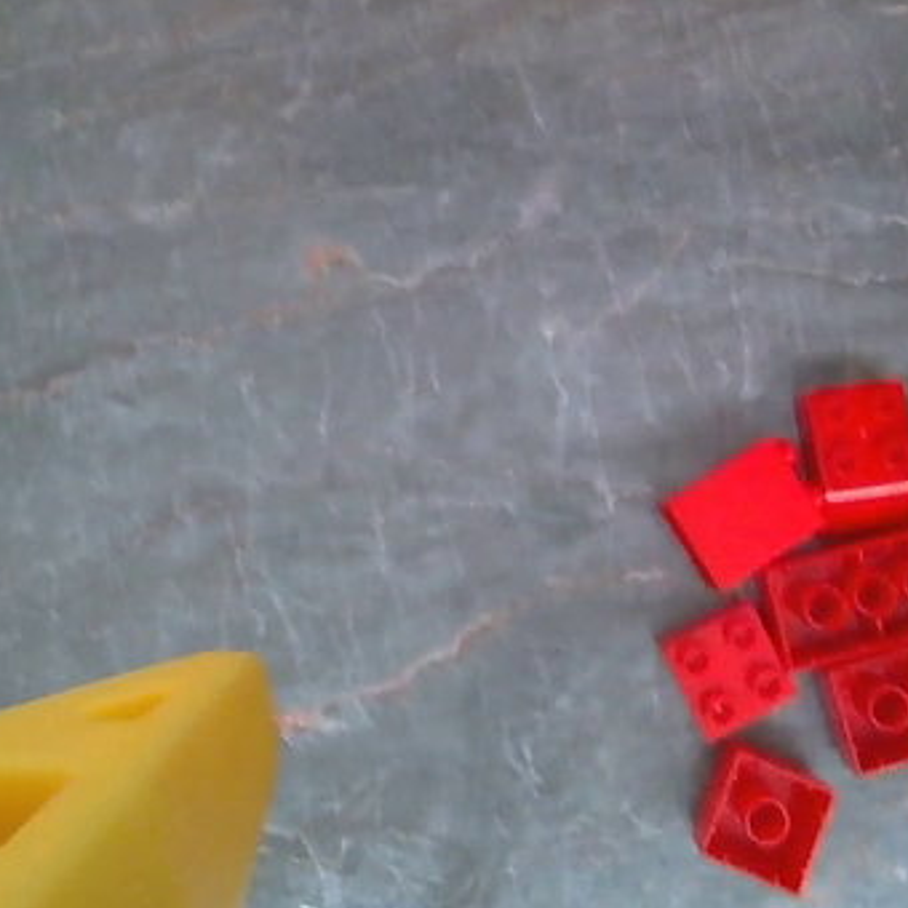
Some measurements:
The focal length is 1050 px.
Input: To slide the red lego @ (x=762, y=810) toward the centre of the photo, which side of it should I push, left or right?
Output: Right.
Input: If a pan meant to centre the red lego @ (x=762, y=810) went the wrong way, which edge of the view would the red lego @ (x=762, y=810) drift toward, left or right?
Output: Right.
